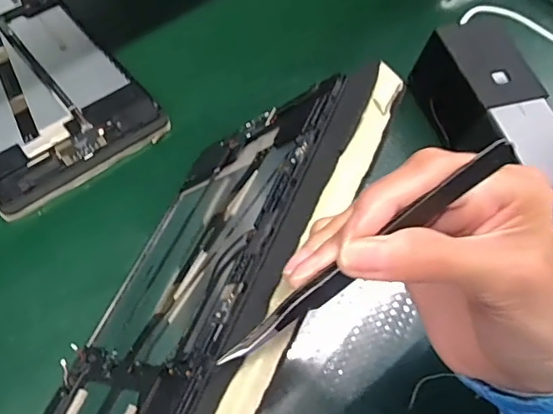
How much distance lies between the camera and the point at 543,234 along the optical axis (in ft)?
0.59

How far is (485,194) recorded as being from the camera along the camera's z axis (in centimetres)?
17.8

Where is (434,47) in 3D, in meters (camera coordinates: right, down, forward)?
(0.120, -0.127, 0.416)

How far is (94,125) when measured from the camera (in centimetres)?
38.6

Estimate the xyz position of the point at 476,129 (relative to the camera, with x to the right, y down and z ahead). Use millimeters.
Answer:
(143, -58, 394)

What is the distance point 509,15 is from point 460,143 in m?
0.14

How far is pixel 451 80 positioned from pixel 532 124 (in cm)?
6.5

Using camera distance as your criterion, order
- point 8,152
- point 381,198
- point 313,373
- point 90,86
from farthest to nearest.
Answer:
point 90,86 > point 8,152 > point 313,373 > point 381,198

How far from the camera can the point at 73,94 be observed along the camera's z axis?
393mm

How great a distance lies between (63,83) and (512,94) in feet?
1.15

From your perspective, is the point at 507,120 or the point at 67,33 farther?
the point at 67,33

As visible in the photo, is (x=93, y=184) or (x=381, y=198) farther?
(x=93, y=184)

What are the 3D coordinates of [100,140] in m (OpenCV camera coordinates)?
(-0.144, -0.054, 0.381)

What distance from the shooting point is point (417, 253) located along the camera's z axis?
166mm

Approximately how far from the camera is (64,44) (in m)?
0.42

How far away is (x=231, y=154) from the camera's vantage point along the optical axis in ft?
1.08

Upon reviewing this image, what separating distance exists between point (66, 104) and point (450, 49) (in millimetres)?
307

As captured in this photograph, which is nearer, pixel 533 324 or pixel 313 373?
pixel 533 324

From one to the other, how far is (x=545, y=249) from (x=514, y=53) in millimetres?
281

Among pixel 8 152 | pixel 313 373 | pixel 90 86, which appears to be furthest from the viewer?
pixel 90 86

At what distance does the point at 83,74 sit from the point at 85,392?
0.27m

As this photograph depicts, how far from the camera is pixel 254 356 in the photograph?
191 mm

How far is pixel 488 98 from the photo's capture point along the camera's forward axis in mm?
384
